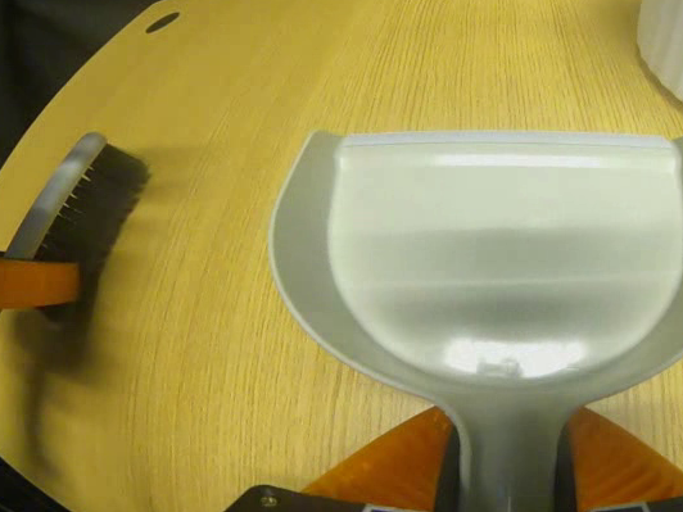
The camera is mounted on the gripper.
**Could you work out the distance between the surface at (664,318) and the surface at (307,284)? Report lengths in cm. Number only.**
13.1

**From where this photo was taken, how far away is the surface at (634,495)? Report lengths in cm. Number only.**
6.4

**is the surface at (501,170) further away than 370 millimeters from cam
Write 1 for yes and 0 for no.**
0

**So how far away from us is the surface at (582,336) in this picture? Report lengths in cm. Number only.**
12.8

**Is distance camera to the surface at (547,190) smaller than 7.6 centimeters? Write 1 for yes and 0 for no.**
0

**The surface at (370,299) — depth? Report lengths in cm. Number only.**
16.1

